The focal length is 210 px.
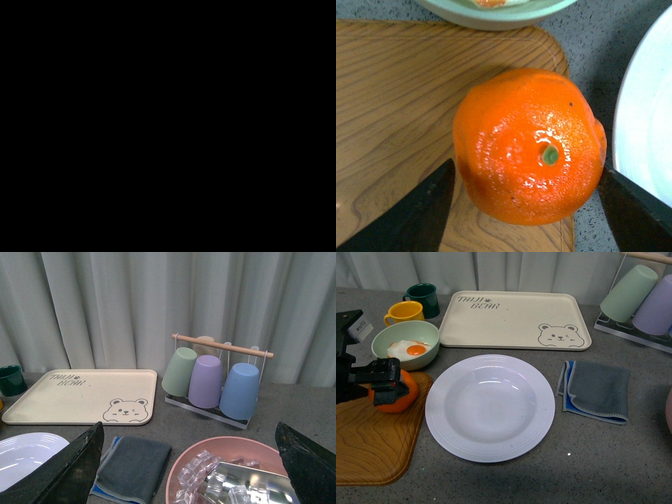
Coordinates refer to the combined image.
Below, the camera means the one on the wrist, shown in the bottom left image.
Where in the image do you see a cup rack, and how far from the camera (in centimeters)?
(227, 347), 51.1 centimeters

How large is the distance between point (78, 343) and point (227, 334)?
474 mm

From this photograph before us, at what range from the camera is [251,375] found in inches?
16.00

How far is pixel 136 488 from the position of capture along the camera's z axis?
0.356 metres

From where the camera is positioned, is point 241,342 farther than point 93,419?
Yes

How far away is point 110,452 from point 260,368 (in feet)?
1.261

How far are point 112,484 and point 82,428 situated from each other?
18.9 centimetres

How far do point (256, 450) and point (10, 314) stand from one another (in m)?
0.780

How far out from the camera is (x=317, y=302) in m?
0.559

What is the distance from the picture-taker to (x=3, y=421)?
0.521m

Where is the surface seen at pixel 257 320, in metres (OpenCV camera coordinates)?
(0.259, -0.173, 0.603)

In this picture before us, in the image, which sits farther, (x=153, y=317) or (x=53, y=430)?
(x=153, y=317)

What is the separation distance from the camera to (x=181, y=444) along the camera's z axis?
46.1 centimetres

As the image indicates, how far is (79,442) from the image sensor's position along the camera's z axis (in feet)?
0.269

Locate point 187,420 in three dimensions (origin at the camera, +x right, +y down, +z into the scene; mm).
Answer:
(49, 101, 532)

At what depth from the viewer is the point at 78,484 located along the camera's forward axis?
3.04 inches

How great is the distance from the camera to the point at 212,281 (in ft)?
1.848

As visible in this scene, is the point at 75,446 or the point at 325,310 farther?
the point at 325,310
